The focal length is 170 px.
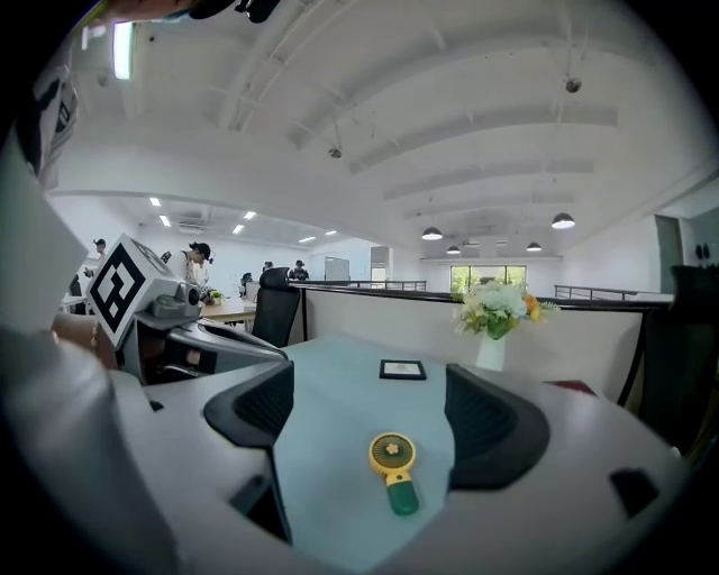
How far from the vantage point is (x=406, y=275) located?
18.767ft

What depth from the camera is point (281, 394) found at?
0.222 feet

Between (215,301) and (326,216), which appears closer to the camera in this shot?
(215,301)

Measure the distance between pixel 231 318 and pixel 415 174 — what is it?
441.4 centimetres

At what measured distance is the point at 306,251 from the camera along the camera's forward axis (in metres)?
5.691

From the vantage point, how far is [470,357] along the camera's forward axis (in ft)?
1.802

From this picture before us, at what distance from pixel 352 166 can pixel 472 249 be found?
184.18 inches

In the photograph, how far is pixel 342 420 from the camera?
0.323 m

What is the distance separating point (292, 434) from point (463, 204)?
18.018ft

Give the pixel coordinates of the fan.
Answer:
[392, 457]

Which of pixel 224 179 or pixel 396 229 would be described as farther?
pixel 396 229

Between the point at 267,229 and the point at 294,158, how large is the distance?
318.3 cm

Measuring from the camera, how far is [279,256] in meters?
5.379

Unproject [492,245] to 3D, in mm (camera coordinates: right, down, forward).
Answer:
(4207, -1271, 4775)

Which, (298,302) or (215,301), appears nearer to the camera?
(298,302)

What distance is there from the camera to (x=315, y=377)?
49.6 cm

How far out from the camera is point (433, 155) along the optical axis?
2906mm

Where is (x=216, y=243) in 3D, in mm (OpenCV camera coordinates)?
(-4738, -1292, 4286)
